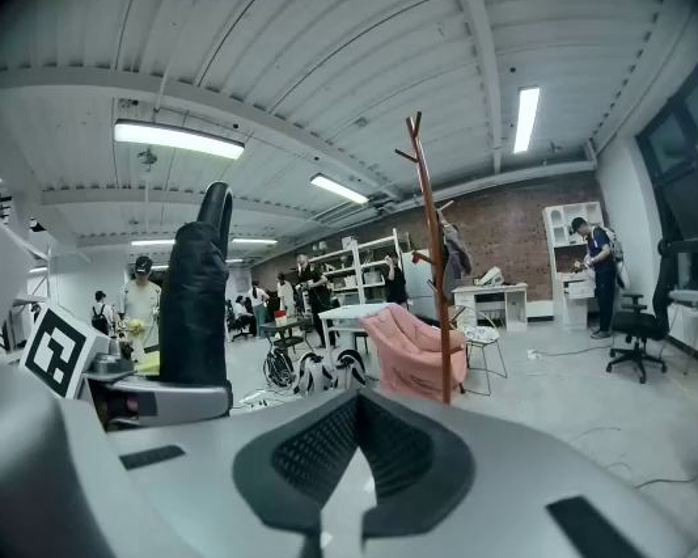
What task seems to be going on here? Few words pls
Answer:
Not clear, maybe handling clothes
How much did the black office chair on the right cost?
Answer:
I can't tell its price from a photo.
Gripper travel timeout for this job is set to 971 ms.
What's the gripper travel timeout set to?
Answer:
It's set to 971 ms.
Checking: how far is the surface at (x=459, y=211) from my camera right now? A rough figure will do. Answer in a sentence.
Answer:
Looking through the camera, the surface at (x=459, y=211) is about 334 cm away.
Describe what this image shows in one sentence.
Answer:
A wide-angle gripper view of a large room with a brick wall, where several people stand around among desks, shelves, a wooden coat rack and a pink cloth draped over a chair.
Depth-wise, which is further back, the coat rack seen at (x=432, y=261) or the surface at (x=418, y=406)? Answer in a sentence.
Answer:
Comparing the coat rack seen at (x=432, y=261) with the surface at (x=418, y=406), the object at greater depth is the coat rack seen at (x=432, y=261).
